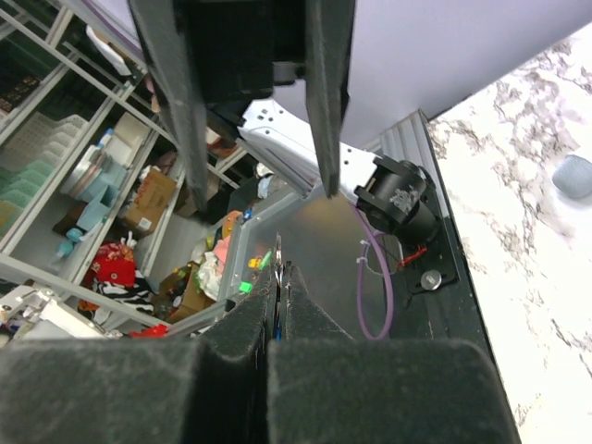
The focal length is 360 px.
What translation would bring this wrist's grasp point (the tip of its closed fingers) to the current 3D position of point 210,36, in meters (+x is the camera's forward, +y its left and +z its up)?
(0.012, 0.033, 0.104)

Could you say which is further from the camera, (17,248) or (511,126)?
(17,248)

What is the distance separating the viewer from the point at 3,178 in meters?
1.864

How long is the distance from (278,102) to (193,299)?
165.0 cm

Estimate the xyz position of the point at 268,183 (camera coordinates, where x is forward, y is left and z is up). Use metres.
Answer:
(2.325, 0.190, 0.258)

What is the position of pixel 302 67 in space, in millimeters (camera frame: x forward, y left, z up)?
(186, -2, 80)

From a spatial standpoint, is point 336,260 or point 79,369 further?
point 336,260

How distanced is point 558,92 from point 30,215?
2090 mm

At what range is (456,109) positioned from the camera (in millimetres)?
653

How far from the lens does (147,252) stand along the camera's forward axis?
7.049 feet

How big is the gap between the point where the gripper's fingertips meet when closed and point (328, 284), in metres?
0.513

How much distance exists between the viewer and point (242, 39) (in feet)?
0.542

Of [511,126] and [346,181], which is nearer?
[346,181]

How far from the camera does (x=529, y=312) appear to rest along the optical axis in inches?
15.73

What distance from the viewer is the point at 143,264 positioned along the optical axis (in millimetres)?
2092

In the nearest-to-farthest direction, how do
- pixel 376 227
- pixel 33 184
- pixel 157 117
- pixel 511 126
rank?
pixel 376 227
pixel 511 126
pixel 33 184
pixel 157 117

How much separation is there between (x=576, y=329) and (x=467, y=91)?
48.9 centimetres

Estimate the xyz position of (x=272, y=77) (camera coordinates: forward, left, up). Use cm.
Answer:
(18.1, 1.3, 7.3)

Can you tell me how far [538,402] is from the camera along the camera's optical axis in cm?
35.3

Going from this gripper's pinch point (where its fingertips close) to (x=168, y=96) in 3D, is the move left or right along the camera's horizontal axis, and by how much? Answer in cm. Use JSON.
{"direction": "left", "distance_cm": 4.2}

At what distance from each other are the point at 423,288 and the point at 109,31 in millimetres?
640

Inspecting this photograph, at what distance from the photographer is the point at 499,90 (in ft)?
1.985

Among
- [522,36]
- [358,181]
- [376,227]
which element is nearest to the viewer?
[358,181]

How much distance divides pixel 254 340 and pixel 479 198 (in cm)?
52.7

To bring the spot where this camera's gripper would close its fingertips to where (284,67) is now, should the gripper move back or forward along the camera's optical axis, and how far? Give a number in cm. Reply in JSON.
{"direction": "forward", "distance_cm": 3.3}

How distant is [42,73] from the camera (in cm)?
223.8

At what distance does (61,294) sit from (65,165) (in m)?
0.736
